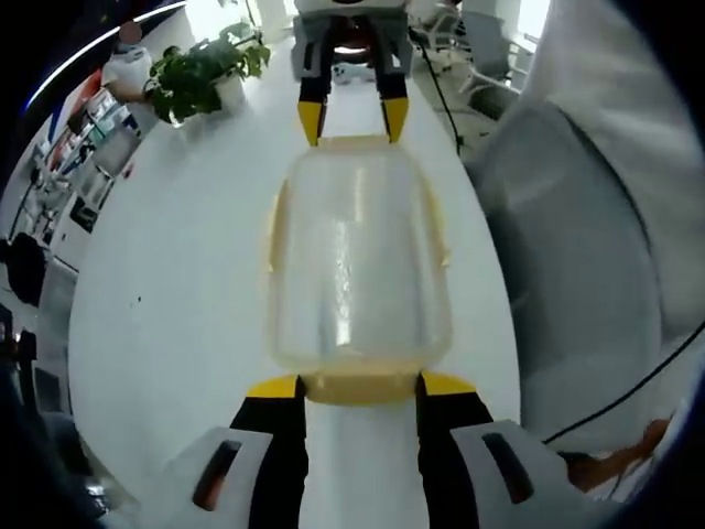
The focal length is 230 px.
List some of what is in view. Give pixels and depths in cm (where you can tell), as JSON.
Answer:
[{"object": "yellow end latch", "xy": [360, 388], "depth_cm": 10.8}, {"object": "potted plant", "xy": [204, 73]}, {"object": "clear plastic food container", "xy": [355, 265]}, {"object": "white table", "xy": [176, 298], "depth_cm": 27.7}, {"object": "black cable", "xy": [620, 400]}]

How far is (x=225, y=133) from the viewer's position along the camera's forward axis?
443mm

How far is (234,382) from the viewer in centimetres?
22.7

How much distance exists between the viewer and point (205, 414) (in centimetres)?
20.8

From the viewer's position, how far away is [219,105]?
0.45m

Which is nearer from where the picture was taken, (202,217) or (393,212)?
(393,212)

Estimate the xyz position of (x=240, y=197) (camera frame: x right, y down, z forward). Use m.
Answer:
(-0.194, -0.111, 0.340)

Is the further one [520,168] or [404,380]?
[520,168]

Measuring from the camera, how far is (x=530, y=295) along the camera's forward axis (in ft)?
0.77

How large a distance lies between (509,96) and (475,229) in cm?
121.8

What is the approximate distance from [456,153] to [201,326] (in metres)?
0.48

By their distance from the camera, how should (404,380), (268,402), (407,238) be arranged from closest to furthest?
(268,402)
(404,380)
(407,238)

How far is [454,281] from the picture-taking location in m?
0.26

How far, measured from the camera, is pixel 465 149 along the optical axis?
1.34 metres

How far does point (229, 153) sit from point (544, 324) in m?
0.61

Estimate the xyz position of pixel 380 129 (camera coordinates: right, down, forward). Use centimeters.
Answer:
(4.1, -25.1, 38.0)

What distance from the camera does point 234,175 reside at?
36.6cm

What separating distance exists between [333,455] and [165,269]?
14.86 inches
